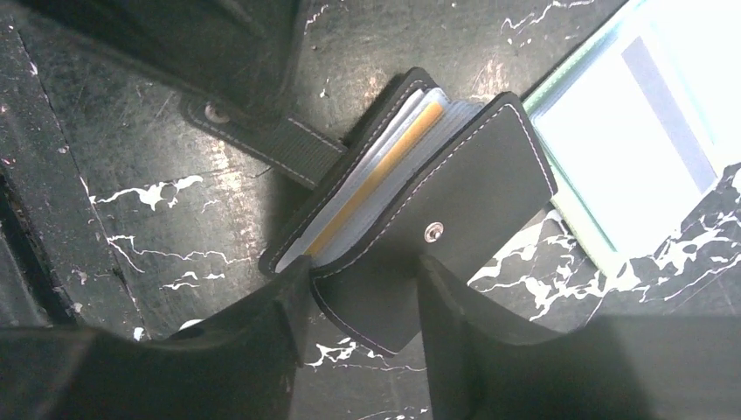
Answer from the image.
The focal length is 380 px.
**For the gripper to line itself up with the grey-green card holder at (x=603, y=200), does it need to move left or right?**
right

**What horizontal direction, left or right, takes the black snap wallet to the grey-green card holder at (x=603, y=200) in this picture?**
right

